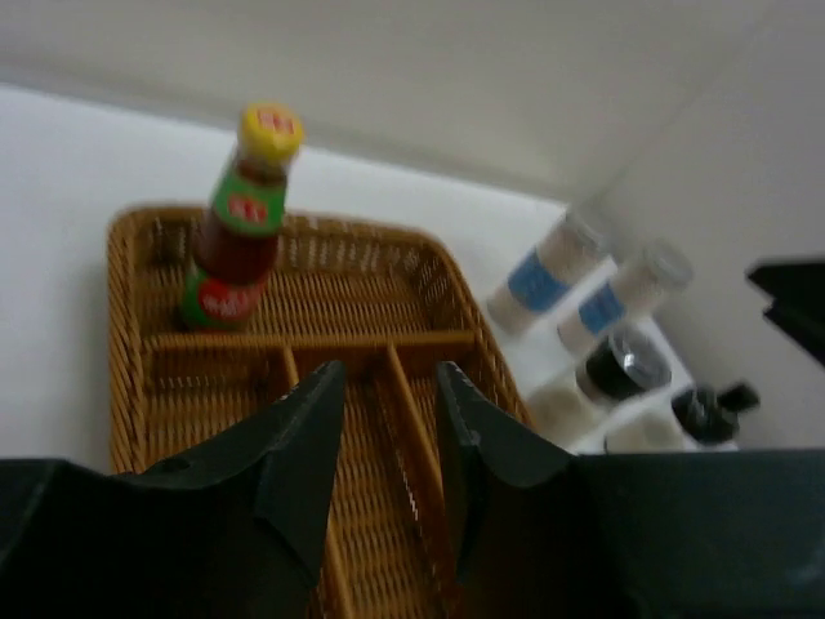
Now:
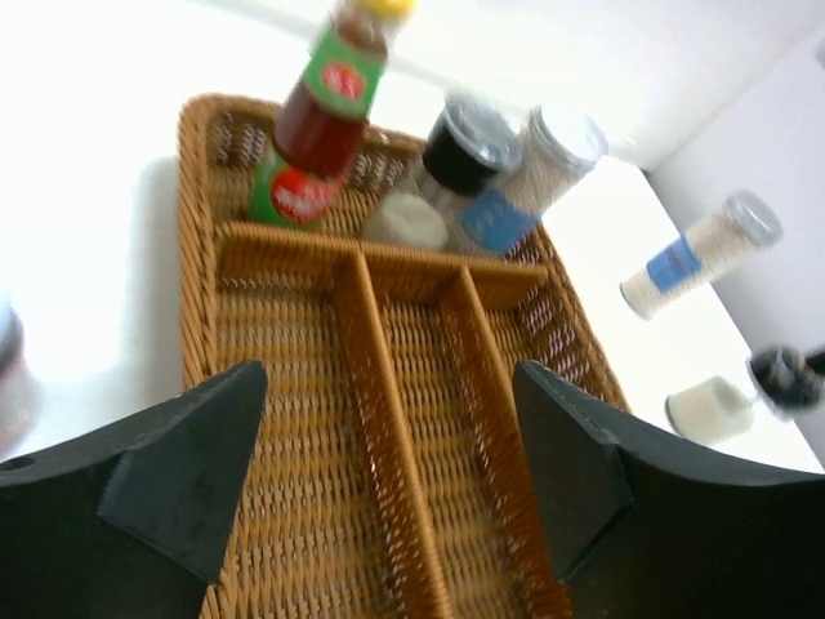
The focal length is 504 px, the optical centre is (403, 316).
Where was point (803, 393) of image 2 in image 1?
[719, 429]
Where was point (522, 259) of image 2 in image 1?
[450, 328]
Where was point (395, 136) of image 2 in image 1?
[323, 220]
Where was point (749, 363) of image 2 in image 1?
[672, 403]
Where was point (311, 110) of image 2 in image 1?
[222, 234]
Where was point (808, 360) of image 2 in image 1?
[720, 398]
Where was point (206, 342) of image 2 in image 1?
[135, 459]
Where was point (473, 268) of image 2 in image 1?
[400, 344]
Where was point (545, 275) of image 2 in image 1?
[473, 340]
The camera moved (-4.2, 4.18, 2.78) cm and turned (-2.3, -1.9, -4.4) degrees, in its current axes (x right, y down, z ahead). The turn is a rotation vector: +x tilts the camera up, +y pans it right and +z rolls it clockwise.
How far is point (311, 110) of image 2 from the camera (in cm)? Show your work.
In image 1: (222, 234)
Lens distortion: small
Corrected for the turn = (222, 234) rotated by (2.3, 1.9, 4.4) degrees = (247, 201)
Shift in y = 201 - 110 = 91 px
Pixels from centre = 201 - 316 = -115 px
Depth = (focal length * move down - pixels from centre * move ahead) / shift = (504 * 4.18 - (-115) * 2.78) / 91 = (2106.72 - (-319.7)) / 91 = 2426.42 / 91 = 26.7 cm
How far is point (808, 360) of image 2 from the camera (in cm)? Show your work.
In image 1: (720, 398)
Lens distortion: small
Corrected for the turn = (720, 398) rotated by (2.3, 1.9, 4.4) degrees = (735, 404)
Shift in x = 735 - 808 = -73 px
Pixels from centre = 735 - 403 = 332 px
Depth = (focal length * move right - pixels from centre * move ahead) / shift = (504 * (-4.2) - 332 * 2.78) / (-73) = (-2116.8 - 922.96) / (-73) = -3039.76 / (-73) = 41.6 cm
